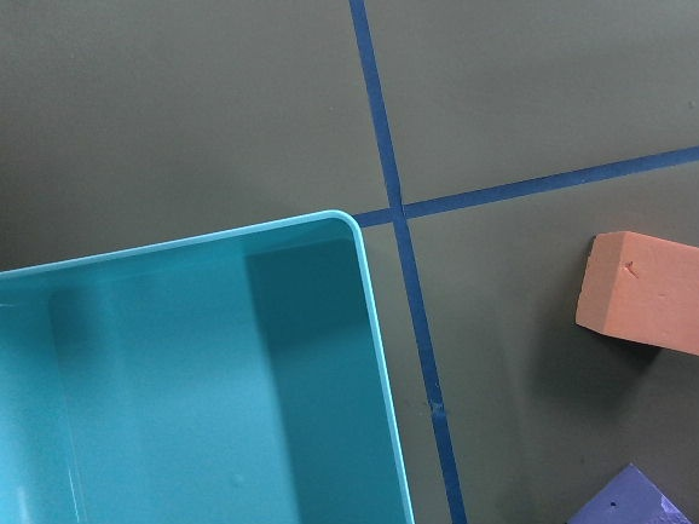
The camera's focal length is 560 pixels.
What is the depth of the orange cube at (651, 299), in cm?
31.8
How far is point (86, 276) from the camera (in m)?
0.359
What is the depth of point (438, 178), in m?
0.384
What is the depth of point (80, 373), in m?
0.388
